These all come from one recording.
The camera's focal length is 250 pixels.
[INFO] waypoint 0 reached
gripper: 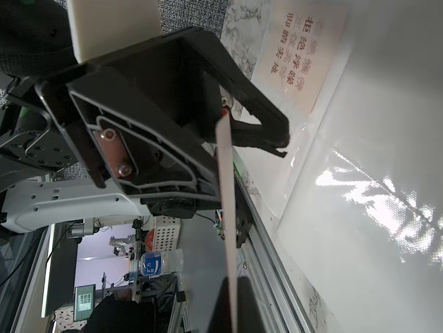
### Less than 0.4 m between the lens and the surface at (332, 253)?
Yes

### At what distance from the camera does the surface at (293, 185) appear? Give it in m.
Looking through the camera, the surface at (293, 185) is about 0.277 m away.

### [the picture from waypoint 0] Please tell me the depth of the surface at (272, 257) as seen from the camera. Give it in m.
The camera sees the surface at (272, 257) at a depth of 0.346 m.

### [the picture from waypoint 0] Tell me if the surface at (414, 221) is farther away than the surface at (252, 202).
No

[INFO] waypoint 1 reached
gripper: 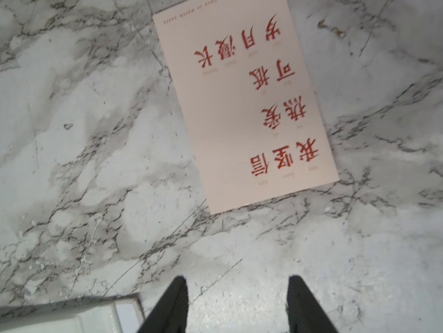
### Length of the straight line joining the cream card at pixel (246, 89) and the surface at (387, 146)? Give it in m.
The estimated distance from the surface at (387, 146) to the cream card at pixel (246, 89) is 0.100 m.

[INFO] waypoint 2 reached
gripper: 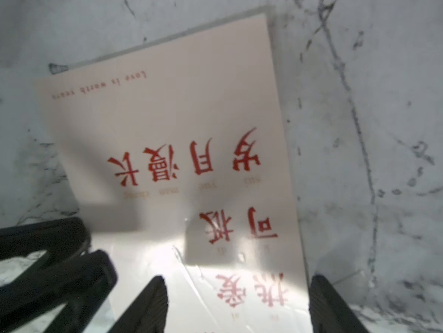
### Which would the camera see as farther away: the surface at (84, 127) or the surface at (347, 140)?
Between the surface at (84, 127) and the surface at (347, 140), the object deeper in the scene is the surface at (84, 127).

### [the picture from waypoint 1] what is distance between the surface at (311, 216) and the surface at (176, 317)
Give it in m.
Straight-line distance, the surface at (311, 216) to the surface at (176, 317): 0.118 m.

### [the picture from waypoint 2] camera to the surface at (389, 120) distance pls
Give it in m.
The z-distance from the camera to the surface at (389, 120) is 0.077 m.

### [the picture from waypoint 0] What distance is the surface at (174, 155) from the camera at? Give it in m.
From where the picture was taken, the surface at (174, 155) is about 0.106 m away.

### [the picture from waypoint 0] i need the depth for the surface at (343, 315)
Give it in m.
The camera sees the surface at (343, 315) at a depth of 0.214 m.

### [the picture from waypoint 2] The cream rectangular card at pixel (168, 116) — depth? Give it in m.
Along the camera's viewing axis, the cream rectangular card at pixel (168, 116) is 0.098 m out.

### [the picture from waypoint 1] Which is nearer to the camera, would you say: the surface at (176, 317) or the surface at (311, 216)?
Of the surface at (176, 317) and the surface at (311, 216), the camera is closer to the surface at (176, 317).

